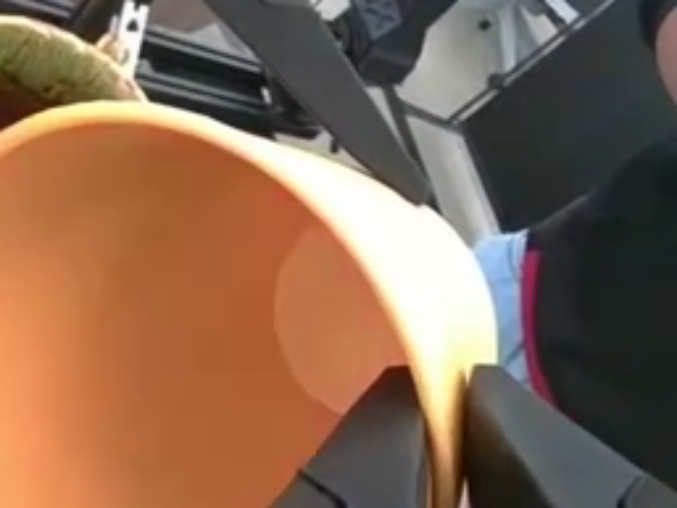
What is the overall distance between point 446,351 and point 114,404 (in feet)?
0.217

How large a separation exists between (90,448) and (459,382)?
67 millimetres

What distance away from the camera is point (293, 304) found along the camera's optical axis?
0.161 metres

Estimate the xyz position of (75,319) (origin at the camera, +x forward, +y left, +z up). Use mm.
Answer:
(136, 42, -10)

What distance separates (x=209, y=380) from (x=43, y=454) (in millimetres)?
32

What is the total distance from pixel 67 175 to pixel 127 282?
0.029 m

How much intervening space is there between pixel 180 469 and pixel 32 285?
4.0 cm

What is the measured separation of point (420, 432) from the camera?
8.6 cm

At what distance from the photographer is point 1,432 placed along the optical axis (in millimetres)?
126

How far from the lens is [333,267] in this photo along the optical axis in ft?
0.521

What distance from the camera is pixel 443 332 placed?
103mm

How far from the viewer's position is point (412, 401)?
0.307ft

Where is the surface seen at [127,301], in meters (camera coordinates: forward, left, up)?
(0.142, 0.035, -0.008)

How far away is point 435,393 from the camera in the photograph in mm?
92

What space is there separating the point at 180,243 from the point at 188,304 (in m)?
0.013

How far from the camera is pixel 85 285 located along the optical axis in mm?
135

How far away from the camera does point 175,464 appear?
0.471 ft

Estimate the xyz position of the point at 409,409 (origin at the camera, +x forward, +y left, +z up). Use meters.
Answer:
(0.091, -0.008, -0.017)
